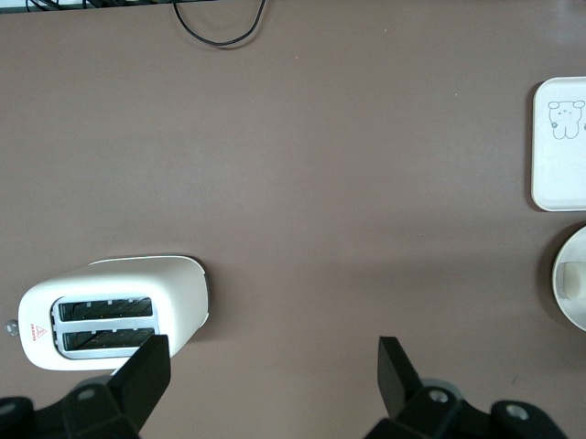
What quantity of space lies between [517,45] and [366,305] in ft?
1.67

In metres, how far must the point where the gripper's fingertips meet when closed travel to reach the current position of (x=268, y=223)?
0.46

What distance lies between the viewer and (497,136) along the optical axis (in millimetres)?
600

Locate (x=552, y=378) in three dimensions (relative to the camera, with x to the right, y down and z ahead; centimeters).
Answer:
(45.8, 27.6, 62.7)

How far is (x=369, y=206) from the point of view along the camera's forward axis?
61.4cm

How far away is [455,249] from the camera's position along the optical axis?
61.6 centimetres

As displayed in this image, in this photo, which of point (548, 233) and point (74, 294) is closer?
point (74, 294)

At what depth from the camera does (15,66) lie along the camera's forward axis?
0.61 meters

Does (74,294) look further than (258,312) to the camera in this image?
No

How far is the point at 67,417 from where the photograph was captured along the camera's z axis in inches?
3.80

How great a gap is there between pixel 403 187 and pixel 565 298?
1.106 ft

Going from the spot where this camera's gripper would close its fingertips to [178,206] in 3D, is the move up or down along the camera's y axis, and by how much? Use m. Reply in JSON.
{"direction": "up", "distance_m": 0.092}

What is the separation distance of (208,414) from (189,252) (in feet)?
0.99

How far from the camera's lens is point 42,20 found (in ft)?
1.98

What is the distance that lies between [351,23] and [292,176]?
0.28m

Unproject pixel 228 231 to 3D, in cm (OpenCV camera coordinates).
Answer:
(-11.8, 1.5, 62.2)

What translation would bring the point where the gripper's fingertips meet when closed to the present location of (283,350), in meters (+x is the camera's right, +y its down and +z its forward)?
(-0.012, 0.166, 0.471)

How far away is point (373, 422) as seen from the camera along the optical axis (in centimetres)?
64.1

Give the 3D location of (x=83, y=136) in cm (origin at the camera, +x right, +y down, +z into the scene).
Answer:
(-37.1, -15.2, 61.6)

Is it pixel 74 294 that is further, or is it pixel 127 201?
pixel 127 201

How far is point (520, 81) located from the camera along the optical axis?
59.3 centimetres

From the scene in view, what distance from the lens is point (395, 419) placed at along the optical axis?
9.3cm

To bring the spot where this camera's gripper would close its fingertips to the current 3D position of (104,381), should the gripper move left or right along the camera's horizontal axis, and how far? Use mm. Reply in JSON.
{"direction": "left", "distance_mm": 55}

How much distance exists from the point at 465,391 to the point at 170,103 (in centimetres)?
72.9

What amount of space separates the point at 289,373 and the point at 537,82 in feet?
2.16
